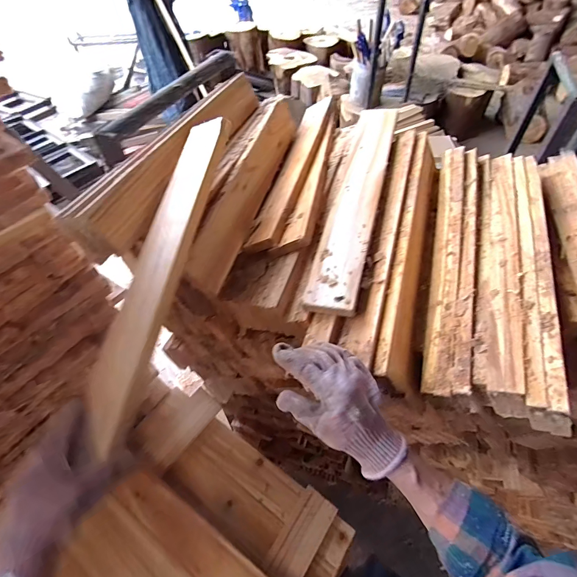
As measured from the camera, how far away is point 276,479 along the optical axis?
0.758 m

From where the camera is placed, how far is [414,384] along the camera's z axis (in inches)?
19.36

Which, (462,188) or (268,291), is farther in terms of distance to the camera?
(462,188)

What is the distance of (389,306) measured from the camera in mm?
489

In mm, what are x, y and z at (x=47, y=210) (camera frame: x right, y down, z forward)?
(-347, -112, 519)

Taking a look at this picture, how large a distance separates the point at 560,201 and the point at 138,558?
3.337ft

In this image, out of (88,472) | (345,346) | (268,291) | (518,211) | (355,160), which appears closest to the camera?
(88,472)

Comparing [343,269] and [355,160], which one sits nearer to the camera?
[343,269]

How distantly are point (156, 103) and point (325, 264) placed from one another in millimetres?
443

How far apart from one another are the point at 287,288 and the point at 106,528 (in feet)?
1.909

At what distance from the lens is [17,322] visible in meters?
0.541

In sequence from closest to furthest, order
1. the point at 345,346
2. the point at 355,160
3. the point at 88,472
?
the point at 88,472 → the point at 345,346 → the point at 355,160

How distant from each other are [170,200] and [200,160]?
7.9 centimetres

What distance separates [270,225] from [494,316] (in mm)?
361

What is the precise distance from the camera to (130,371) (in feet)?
1.315

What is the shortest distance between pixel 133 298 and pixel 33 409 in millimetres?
342

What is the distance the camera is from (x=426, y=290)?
1.835ft

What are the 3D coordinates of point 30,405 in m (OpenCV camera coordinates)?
(-0.436, 0.197, 0.610)

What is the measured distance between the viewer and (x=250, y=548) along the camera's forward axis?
687 mm

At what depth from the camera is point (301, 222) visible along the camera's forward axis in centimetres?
57.4

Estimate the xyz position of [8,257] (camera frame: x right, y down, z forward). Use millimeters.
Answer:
(-371, -41, 479)

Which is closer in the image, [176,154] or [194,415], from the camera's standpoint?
[176,154]

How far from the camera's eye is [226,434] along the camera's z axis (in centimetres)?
81.4
